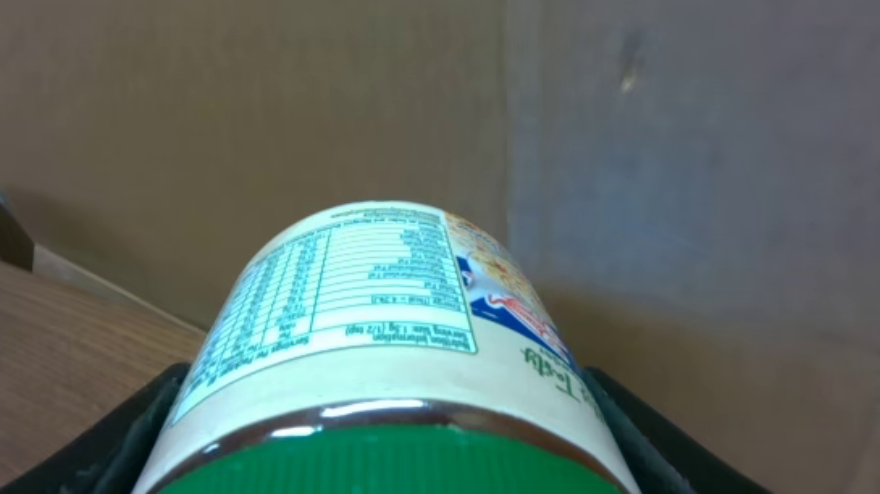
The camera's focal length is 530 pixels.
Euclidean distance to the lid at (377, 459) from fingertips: 4.2 cm
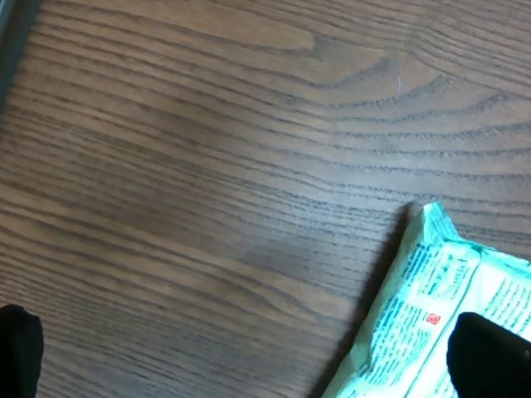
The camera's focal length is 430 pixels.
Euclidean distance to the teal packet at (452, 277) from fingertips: 12.7 cm
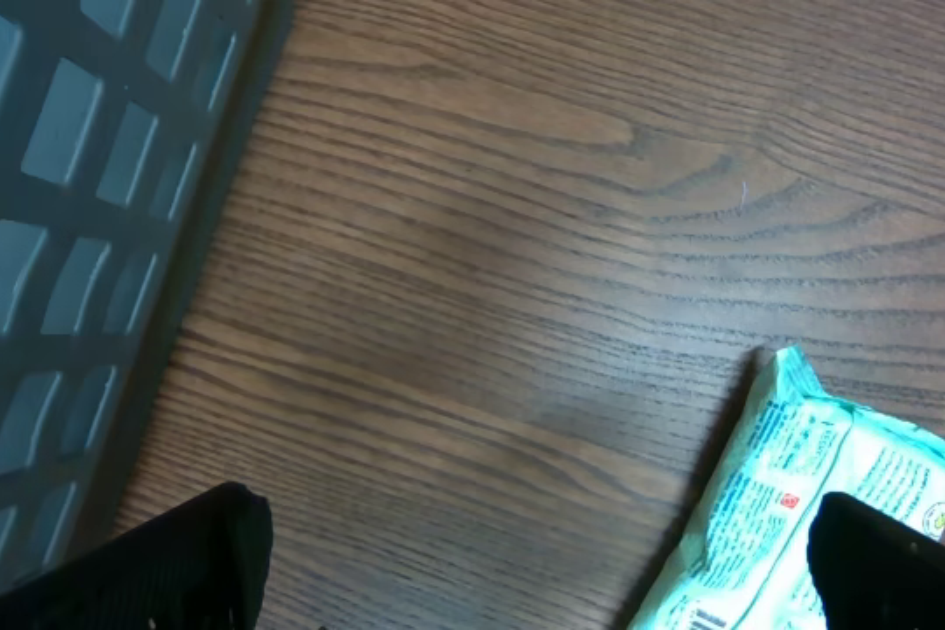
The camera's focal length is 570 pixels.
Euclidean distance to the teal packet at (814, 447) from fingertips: 12.7 cm
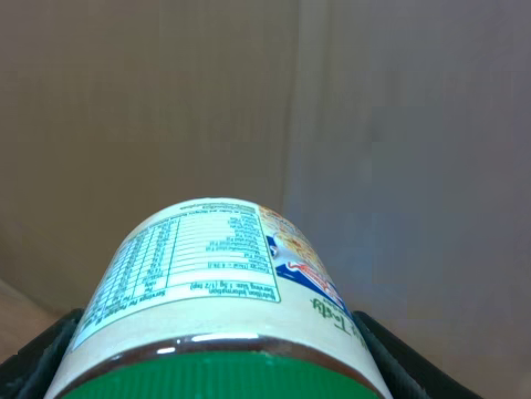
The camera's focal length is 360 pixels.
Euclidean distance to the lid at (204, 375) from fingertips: 4.2 cm
